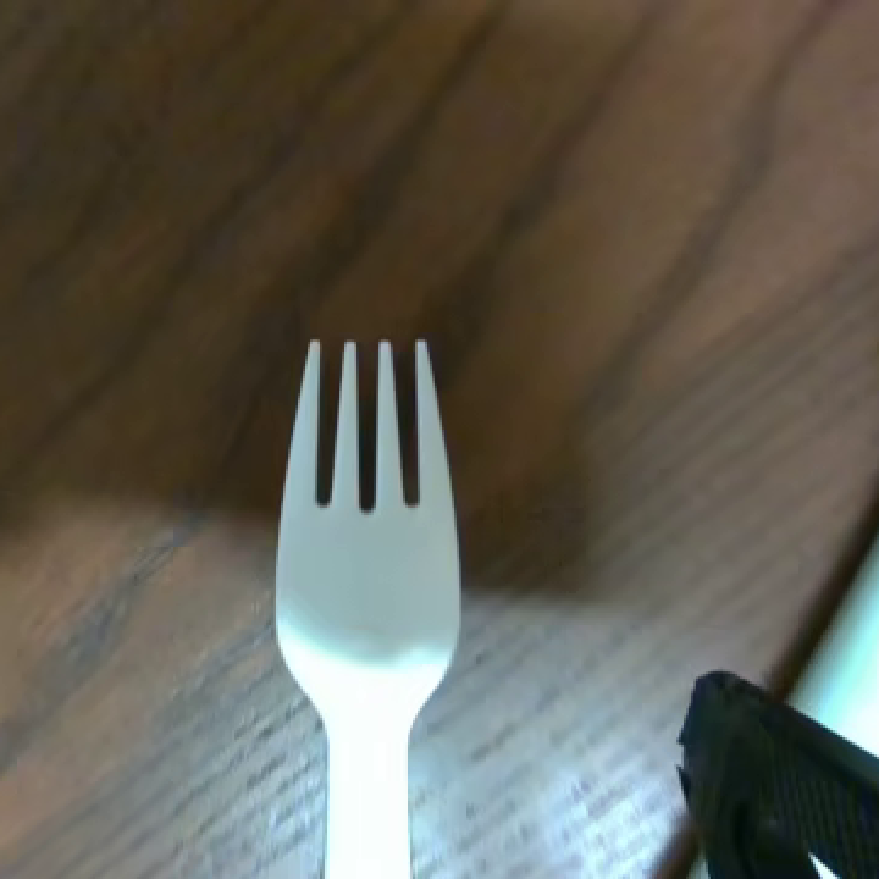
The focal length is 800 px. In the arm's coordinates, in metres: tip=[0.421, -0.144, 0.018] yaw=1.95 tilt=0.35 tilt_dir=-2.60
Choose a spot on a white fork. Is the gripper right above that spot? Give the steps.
White fork: at (365, 562)
Spot straight below the gripper: (328, 676)
Gap right in the image: about 0.005 m
Gap up in the image: about 0.016 m
Image right, in the arm's axes = (cos(yaw), sin(yaw)) = (cos(1.95), sin(1.95)) = (-0.370, 0.929)
Image up, in the arm's axes = (-sin(yaw), cos(yaw)) = (-0.929, -0.370)
Move = gap right * image right + gap up * image up = 0.005 * (-0.370, 0.929) + 0.016 * (-0.929, -0.370) = (-0.017, -0.001) m
Target = tip + move = (0.421, -0.144) + (-0.017, -0.001) = (0.404, -0.145) m
Length of the move = sqrt((-0.017)^2 + (-0.001)^2) = 0.017 m
Lined up (within 0.02 m)? 0.017 < 0.02, so yes
